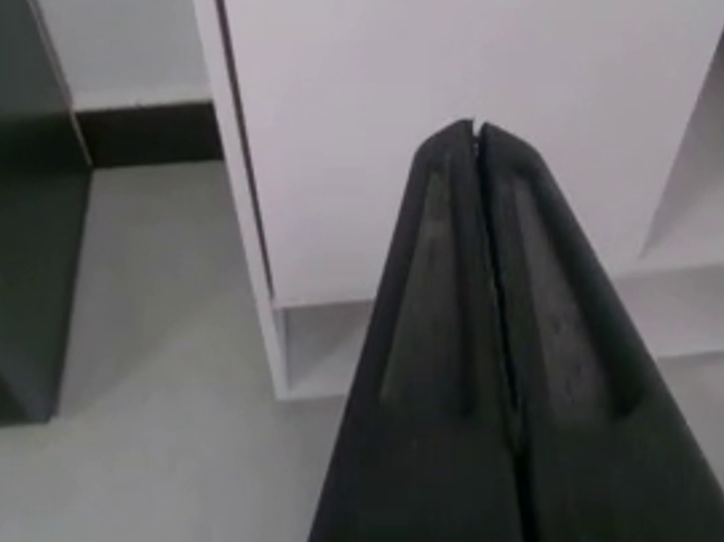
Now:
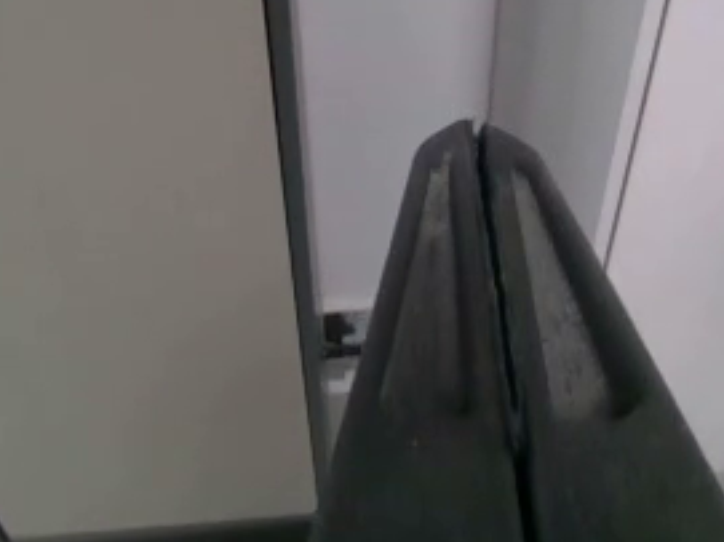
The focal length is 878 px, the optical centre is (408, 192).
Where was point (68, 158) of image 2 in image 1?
out of view
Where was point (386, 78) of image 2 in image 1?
out of view
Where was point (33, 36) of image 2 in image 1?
out of view
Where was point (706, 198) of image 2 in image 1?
[324, 83]
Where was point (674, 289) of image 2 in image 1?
[312, 185]
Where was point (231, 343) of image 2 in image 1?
out of view
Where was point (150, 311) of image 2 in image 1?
out of view
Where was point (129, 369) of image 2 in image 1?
out of view
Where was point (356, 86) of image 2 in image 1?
out of view
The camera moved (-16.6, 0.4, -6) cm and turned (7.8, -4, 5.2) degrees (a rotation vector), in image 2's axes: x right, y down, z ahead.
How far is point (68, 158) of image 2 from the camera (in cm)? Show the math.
In image 1: out of view, so can't triangulate
Depth ≈ 38.2 cm
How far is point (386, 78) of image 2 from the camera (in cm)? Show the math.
In image 1: out of view, so can't triangulate
Depth ≈ 68.6 cm
